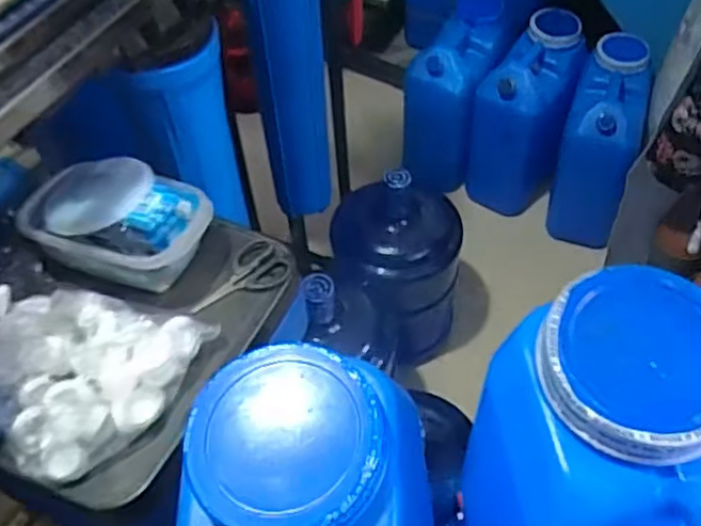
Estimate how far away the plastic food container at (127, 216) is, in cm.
72.5
